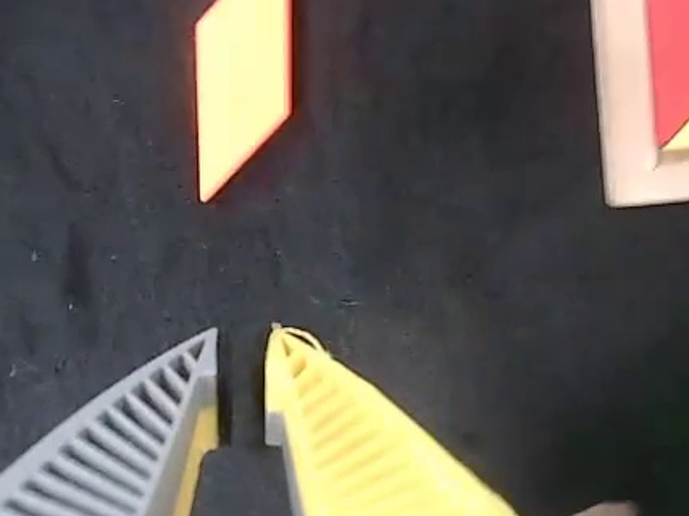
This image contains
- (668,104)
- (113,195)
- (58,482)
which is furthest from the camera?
(113,195)

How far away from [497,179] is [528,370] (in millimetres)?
54

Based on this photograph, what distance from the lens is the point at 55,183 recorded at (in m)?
0.21

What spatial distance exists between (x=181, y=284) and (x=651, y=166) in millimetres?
131

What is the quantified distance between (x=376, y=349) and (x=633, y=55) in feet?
0.33

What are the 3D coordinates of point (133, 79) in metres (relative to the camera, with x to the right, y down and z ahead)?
(-0.060, -0.051, 0.204)

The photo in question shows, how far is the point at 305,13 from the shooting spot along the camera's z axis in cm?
19.7

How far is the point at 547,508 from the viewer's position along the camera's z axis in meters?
0.22

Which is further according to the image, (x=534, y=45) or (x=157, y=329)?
(x=157, y=329)

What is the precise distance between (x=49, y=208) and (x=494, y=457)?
0.15m

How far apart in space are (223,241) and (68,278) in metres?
0.05

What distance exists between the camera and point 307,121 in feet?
0.67

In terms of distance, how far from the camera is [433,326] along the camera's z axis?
8.39 inches

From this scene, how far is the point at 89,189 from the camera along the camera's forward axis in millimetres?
211

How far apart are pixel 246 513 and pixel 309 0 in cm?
15.1

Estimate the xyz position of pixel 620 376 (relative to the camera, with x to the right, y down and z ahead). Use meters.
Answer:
(0.075, 0.032, 0.212)

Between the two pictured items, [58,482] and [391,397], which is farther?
[391,397]

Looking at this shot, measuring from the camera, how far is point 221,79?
19.2 cm

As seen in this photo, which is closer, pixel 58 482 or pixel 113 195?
pixel 58 482

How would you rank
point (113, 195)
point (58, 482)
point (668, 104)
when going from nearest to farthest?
1. point (58, 482)
2. point (668, 104)
3. point (113, 195)

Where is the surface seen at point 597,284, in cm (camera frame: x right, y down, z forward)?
(6.7, 0.7, 20.7)

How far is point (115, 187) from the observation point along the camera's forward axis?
0.691 ft

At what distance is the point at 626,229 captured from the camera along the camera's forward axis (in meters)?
0.20
